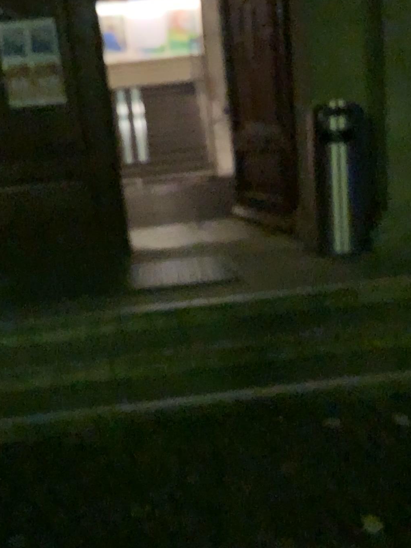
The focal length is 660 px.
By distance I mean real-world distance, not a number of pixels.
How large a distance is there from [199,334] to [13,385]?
1.08 metres

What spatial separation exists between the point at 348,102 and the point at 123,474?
315 centimetres

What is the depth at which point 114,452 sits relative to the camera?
3.11 m

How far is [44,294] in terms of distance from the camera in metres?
4.52

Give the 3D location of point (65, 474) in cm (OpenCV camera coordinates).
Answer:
(-63, 90, 297)

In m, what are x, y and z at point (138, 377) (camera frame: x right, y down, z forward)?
(-0.36, 0.56, 3.60)

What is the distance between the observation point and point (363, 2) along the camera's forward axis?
4.67 metres

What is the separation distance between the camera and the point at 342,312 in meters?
3.96

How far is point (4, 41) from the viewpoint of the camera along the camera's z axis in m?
4.94

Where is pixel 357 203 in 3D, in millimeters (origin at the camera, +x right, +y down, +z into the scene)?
(1063, -493, 4621)

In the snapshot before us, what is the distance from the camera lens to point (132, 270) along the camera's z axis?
15.6 ft

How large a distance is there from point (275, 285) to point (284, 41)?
1932mm

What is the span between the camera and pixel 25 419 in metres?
3.40

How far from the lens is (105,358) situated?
3686 mm

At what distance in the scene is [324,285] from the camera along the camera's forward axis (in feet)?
13.8
